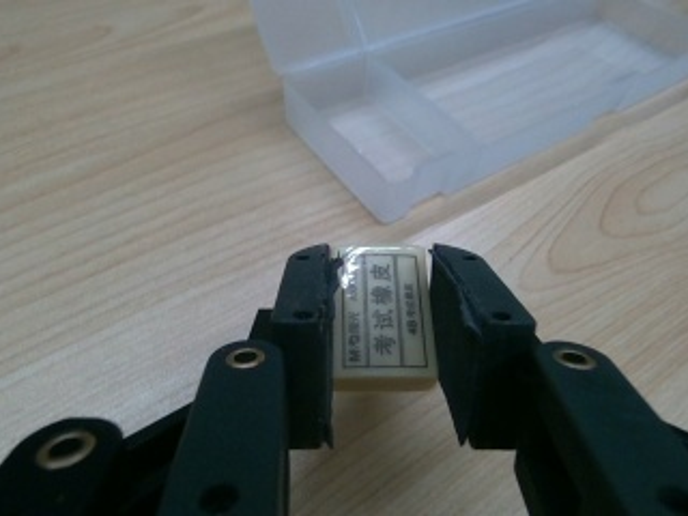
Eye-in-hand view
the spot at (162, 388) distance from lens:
12.4 cm.
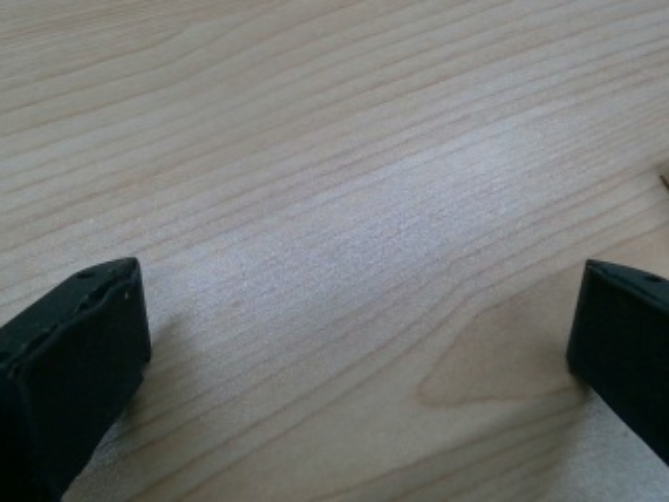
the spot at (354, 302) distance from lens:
10.4 cm.
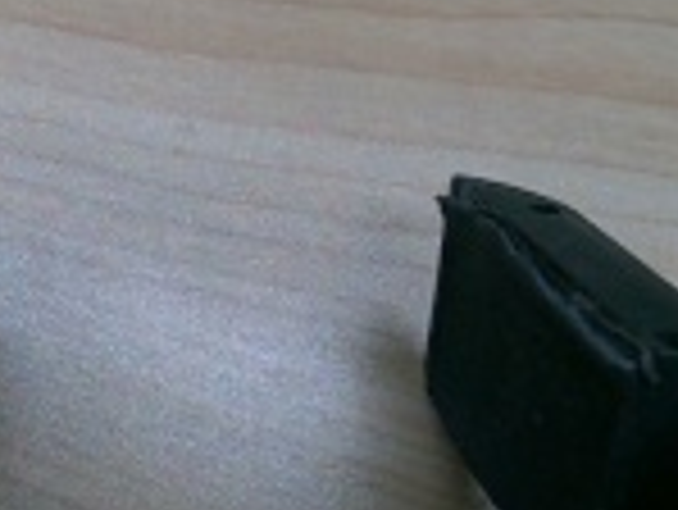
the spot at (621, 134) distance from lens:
13.6 cm.
